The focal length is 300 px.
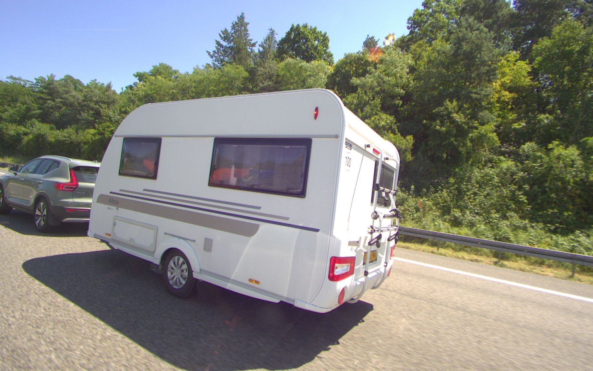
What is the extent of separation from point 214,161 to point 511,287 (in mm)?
7358

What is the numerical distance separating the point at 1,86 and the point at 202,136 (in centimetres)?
9809

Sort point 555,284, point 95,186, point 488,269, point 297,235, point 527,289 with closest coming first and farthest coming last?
point 297,235 < point 95,186 < point 527,289 < point 555,284 < point 488,269

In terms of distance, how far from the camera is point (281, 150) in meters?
3.13

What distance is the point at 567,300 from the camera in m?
6.53

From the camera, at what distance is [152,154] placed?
4.29 metres

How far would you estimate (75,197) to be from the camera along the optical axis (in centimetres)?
579

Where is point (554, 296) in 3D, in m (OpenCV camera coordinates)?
(5.72, 2.19, 6.78)

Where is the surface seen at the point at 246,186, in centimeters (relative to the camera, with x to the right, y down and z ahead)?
(-57, -7, 339)

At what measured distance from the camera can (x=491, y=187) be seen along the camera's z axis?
15.4 metres

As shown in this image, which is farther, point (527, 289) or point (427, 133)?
point (527, 289)

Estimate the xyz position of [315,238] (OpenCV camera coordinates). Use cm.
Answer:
(17, 40, 288)

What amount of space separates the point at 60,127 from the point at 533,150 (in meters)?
55.8

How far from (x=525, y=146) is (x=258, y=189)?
18.1 m

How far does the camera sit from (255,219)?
3.28m

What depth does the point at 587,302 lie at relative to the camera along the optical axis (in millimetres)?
6630

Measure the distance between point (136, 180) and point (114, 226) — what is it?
2107 millimetres

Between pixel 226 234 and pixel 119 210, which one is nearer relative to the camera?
pixel 226 234

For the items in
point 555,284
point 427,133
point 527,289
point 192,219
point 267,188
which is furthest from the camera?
point 555,284

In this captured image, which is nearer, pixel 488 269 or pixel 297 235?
pixel 297 235

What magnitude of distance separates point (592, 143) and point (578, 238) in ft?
15.6

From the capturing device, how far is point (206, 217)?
141 inches

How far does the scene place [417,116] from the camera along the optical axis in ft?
8.17
